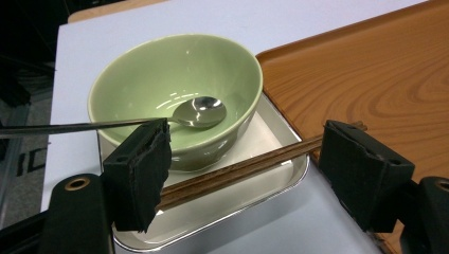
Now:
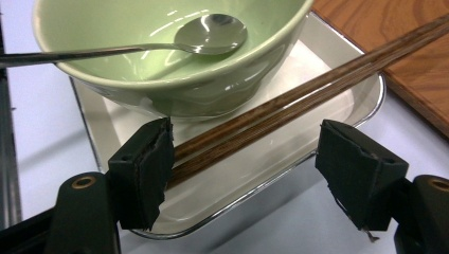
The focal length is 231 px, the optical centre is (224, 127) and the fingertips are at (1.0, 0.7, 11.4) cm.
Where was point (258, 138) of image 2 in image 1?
[215, 190]
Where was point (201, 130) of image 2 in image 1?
[180, 180]
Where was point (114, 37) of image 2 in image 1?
[133, 111]
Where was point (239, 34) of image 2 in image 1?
[221, 114]
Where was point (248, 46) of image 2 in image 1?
[225, 122]
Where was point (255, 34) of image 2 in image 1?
[230, 115]
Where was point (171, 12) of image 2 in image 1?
[172, 93]
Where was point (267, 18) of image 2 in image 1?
[240, 105]
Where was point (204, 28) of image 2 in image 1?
[197, 107]
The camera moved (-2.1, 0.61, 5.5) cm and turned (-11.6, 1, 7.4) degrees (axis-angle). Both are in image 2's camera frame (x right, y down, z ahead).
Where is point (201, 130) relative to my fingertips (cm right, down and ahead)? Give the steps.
In image 1: (180, 180)
Lens distortion: small
Corrected for the turn = (180, 180) rotated by (11.6, -1, -7.4) degrees = (181, 138)
Disparity in x = 181 - 201 = -20 px
Pixels from centre = 181 - 224 = -43 px
Depth = (focal length * move right - pixels from centre * move ahead) / disparity = (231 * (-2.1) - (-43) * 5.5) / (-20) = (-485.1 - (-236.5)) / (-20) = -248.6 / (-20) = 12.4 cm
Right of the camera = (x - centre x) * depth / focal length = (201 - 224) * 12.4 / 231 = -1.2 cm
Down from the camera = (y - centre y) * depth / focal length = (130 - 127) * 12.4 / 231 = 0.2 cm
Offset = (right, down, depth) - fingertips = (-1.2, 0.2, 12.4) - (1.0, 0.7, 11.4) = (-2.2, -0.5, 1.0) cm
Between the fingers? maybe
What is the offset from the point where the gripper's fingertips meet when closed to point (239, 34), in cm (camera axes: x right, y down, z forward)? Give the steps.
In image 1: (221, 114)
Lens distortion: small
Corrected for the turn = (221, 114) rotated by (11.6, -1, -7.4) degrees = (212, 67)
Disparity in y = 67 - 34 = 33 px
Pixels from centre = 67 - 127 = -60 px
Depth = (focal length * move down - pixels from centre * move ahead) / disparity = (231 * 0.61 - (-60) * 5.5) / 33 = (140.91 - (-330)) / 33 = 470.91 / 33 = 14.3 cm
Right of the camera = (x - centre x) * depth / focal length = (239 - 224) * 14.3 / 231 = 0.9 cm
Down from the camera = (y - centre y) * depth / focal length = (34 - 127) * 14.3 / 231 = -5.8 cm
Offset = (right, down, depth) - fingertips = (0.9, -5.8, 14.3) - (1.0, 0.7, 11.4) = (-0.1, -6.5, 2.9) cm
Between the fingers? no
